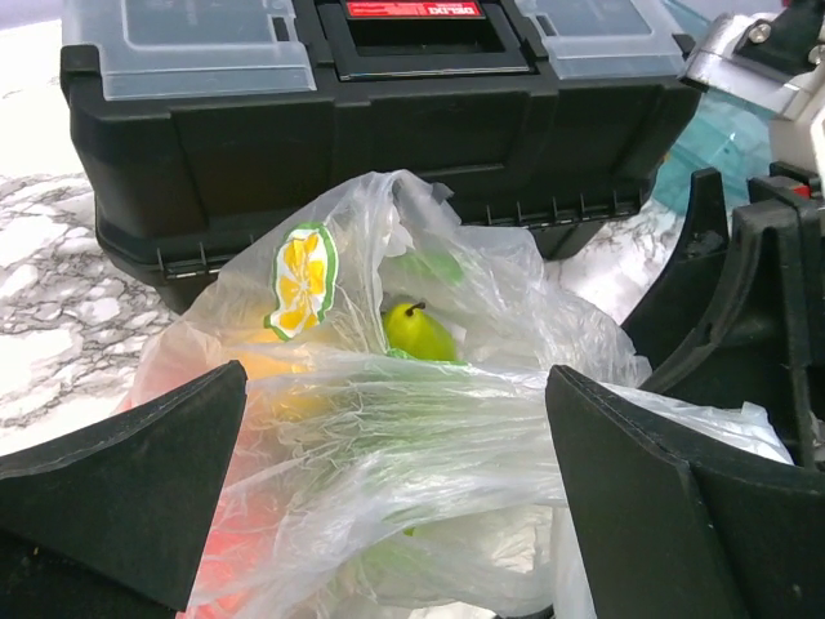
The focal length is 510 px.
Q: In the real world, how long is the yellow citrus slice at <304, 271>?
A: 4.8 cm.
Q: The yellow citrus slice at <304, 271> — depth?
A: About 20.8 cm from the camera.
